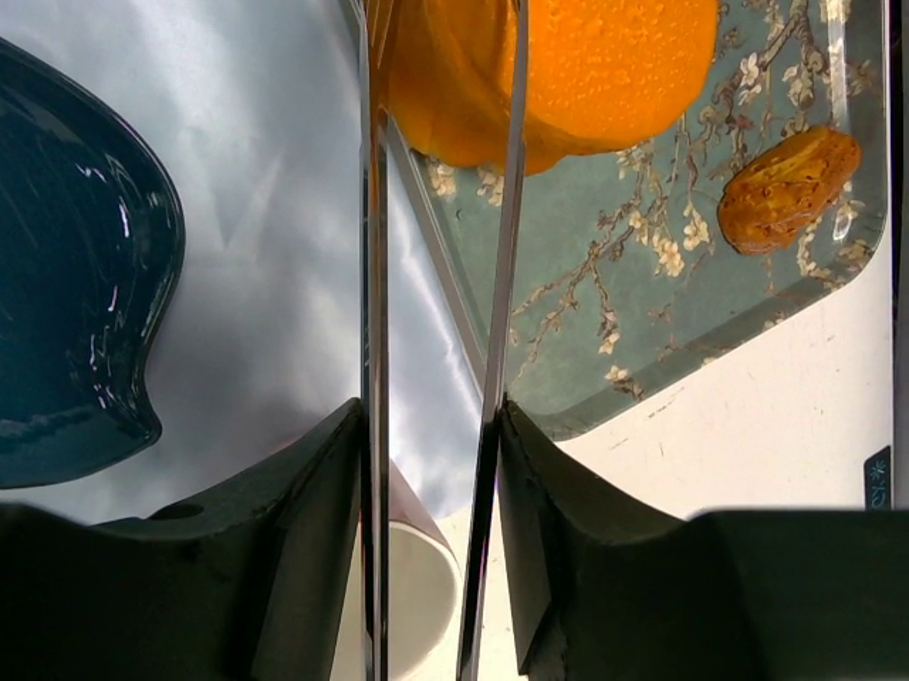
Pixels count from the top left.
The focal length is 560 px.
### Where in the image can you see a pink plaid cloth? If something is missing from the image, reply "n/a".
n/a

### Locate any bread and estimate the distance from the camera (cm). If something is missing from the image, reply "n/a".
(568, 71), 18.6 cm

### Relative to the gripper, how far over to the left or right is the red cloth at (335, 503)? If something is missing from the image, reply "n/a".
n/a

